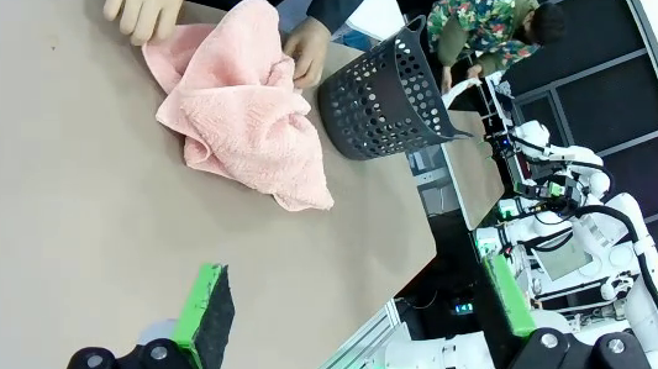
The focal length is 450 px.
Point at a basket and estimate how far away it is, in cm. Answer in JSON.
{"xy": [379, 105], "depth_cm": 80.8}
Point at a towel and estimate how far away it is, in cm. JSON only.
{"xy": [226, 74], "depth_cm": 55.7}
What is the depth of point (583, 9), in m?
4.392
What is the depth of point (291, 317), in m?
0.617
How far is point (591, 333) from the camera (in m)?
4.080
